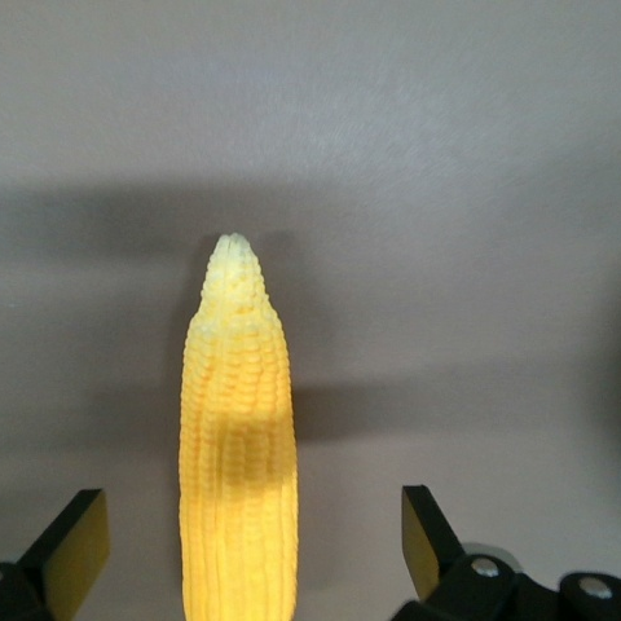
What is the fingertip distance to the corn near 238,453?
From the end effector fingertips to the corn near 238,453 it is 19 millimetres.
